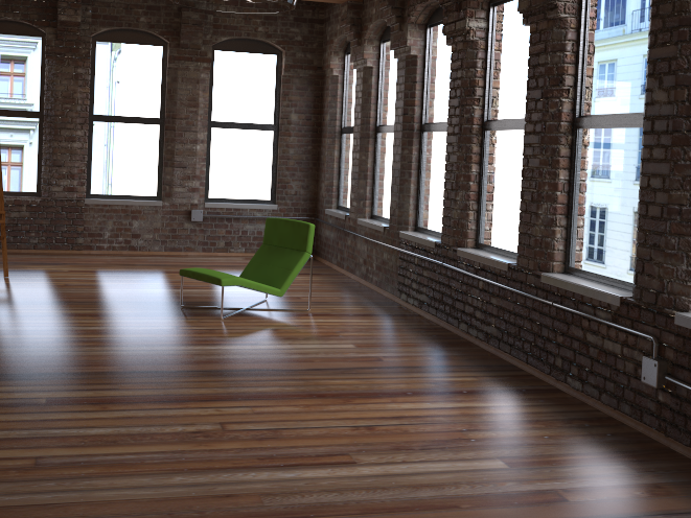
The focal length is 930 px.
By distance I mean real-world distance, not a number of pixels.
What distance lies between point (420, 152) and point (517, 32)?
2.15 meters

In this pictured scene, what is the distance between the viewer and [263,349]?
6651 mm

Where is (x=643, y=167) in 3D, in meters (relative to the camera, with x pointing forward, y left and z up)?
(5.05, -1.64, 0.50)

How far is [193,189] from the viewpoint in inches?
468

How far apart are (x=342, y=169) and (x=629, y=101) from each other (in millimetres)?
6436

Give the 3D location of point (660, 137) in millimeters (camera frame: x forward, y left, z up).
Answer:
(4913, -1683, 651)

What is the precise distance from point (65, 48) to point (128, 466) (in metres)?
8.22

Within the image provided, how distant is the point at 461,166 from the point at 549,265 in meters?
1.65

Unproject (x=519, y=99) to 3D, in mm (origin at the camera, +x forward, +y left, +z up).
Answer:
(6950, -1317, 1208)

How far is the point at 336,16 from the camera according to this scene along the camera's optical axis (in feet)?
37.2

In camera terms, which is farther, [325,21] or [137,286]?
[325,21]

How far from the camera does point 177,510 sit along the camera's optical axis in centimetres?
371

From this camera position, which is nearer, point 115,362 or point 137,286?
point 115,362

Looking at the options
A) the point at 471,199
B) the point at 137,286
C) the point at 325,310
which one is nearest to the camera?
the point at 471,199

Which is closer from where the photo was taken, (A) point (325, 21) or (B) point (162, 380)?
(B) point (162, 380)

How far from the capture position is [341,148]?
11.7m

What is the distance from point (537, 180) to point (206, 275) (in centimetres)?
296

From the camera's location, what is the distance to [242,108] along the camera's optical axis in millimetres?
12082

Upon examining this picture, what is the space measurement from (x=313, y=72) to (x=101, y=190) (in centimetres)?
312

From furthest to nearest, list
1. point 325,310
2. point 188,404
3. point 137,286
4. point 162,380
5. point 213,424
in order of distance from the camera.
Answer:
point 137,286, point 325,310, point 162,380, point 188,404, point 213,424

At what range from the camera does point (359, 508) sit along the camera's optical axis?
12.5ft

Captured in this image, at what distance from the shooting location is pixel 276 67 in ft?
39.8

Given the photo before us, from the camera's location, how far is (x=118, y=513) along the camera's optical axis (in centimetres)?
365
